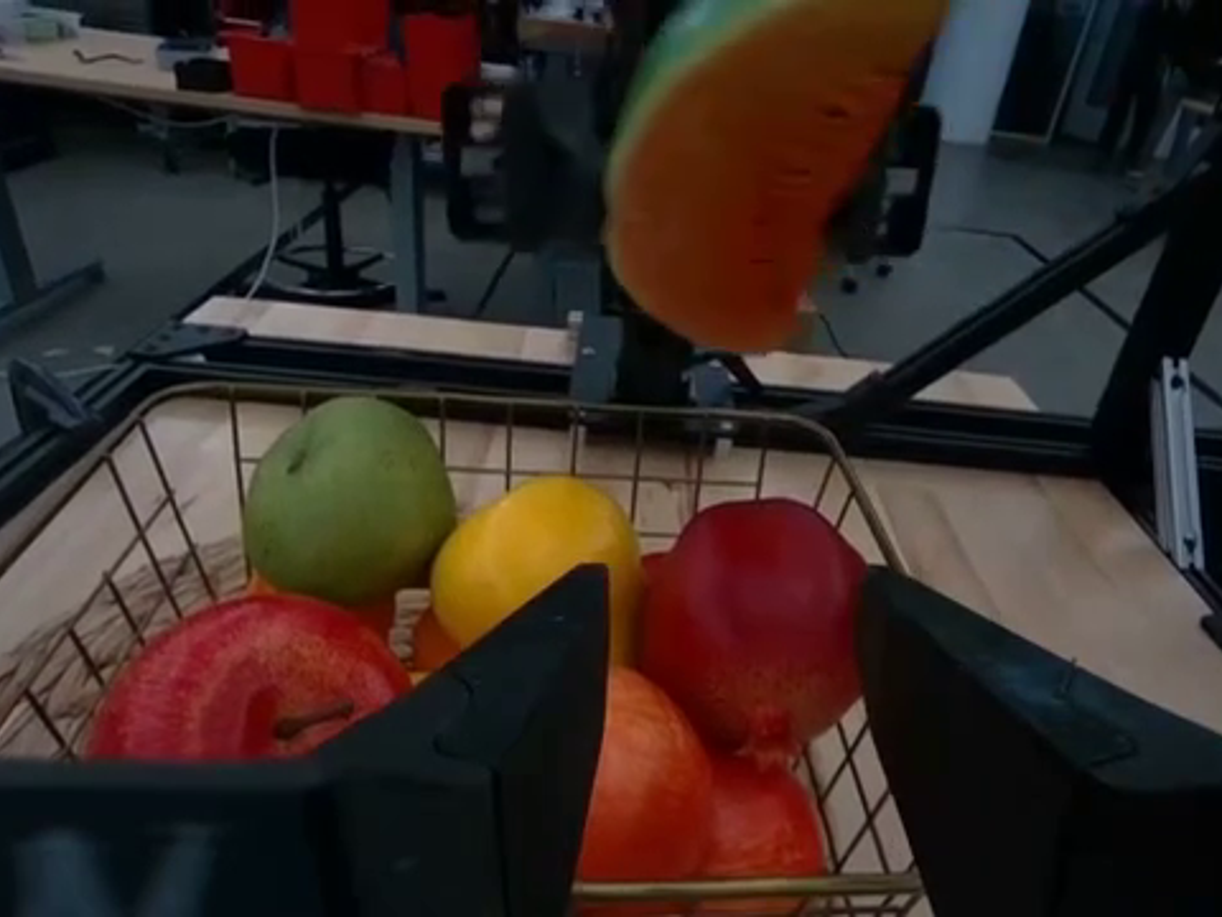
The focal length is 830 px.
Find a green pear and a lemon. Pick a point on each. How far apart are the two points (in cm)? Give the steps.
Green pear: at (350, 500), depth ≈ 28.3 cm
Lemon: at (553, 526), depth ≈ 28.5 cm
Difference in the image plane ≈ 7.0 cm
Depth difference = 28.5 - 28.3 = 0.2 cm
Straight-line distance = √(difference in the image plane² + depth difference²) = √(7.0² + 0.2²) = 7.0 cm
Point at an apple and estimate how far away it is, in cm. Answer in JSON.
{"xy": [271, 671], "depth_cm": 20.2}
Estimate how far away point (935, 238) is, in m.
4.44
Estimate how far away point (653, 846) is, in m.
0.21
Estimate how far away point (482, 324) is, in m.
0.76
